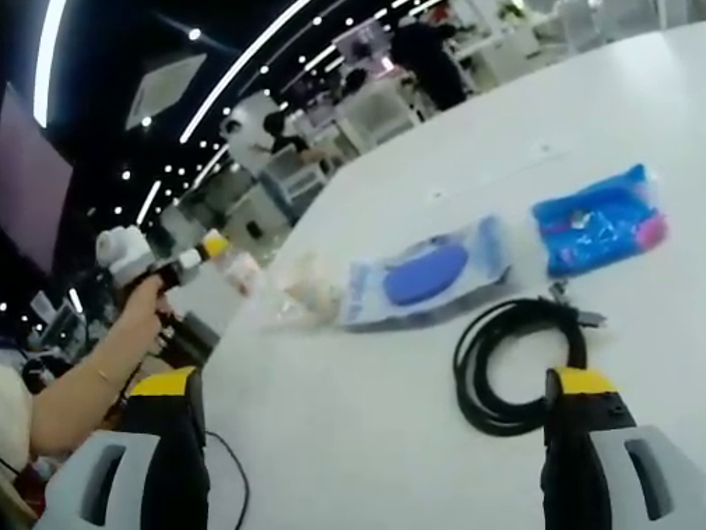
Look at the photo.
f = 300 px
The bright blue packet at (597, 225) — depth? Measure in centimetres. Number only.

19.8

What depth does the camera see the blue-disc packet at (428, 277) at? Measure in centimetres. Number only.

32.3

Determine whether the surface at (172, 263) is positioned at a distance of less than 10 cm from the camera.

no

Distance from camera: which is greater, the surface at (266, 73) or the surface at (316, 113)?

surface at (266, 73)

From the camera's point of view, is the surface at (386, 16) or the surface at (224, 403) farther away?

surface at (386, 16)

